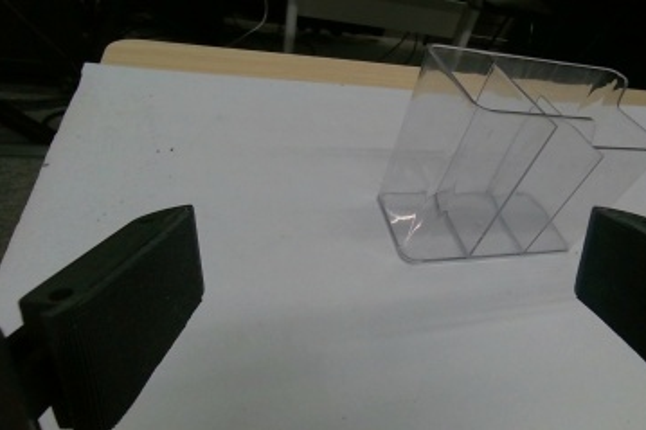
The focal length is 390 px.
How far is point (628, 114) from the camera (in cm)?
46.7
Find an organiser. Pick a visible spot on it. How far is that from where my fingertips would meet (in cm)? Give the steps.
Where the fingertips would meet: at (397, 241), depth ≈ 11.4 cm
Organiser: at (506, 180), depth ≈ 20.9 cm
Ahead = object depth − fingertip depth = 20.9 − 11.4 = 9.5 cm
Right of the fingertips ≈ 6.7 cm
Down from the fingertips ≈ -2.6 cm
Total distance = √(ahead² + right² + down²) = √(9.5² + 6.7² + (-2.6)²) = 11.9 cm
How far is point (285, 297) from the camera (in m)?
0.19
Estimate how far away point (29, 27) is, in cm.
99.9
